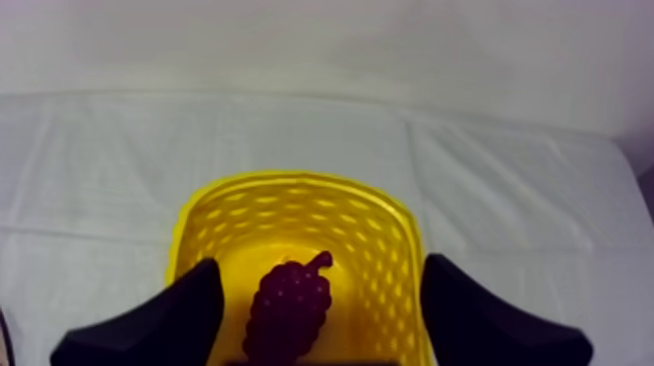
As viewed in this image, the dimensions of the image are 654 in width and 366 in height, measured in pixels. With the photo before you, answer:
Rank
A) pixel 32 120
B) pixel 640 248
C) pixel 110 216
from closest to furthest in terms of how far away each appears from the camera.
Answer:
pixel 110 216, pixel 32 120, pixel 640 248

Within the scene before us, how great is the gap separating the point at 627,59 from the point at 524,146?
229 millimetres

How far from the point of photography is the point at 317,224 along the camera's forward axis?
1.107 feet

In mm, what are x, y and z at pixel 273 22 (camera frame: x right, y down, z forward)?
(-70, -177, 385)

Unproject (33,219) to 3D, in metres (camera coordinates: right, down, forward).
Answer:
(-0.329, 0.039, 0.311)

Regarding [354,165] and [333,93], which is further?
[333,93]

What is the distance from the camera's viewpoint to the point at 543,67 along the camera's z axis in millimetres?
450

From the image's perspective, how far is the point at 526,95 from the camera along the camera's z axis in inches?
19.31

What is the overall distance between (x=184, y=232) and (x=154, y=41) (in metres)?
0.267

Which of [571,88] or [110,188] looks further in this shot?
[571,88]

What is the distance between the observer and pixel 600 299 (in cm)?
39.6

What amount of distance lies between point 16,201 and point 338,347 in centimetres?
38.6

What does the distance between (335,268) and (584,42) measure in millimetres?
438

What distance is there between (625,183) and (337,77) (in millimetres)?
523

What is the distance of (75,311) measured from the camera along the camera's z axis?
0.920 ft

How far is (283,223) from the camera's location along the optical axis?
33.5 centimetres

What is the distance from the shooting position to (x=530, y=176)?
47.2 centimetres

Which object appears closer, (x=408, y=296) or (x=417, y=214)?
(x=408, y=296)

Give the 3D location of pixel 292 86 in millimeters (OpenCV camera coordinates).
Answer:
(-56, -120, 454)

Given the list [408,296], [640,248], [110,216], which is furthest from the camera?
[640,248]

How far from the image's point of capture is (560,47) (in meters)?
0.419

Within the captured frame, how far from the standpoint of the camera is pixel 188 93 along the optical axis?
432mm

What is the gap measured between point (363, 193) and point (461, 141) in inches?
9.44
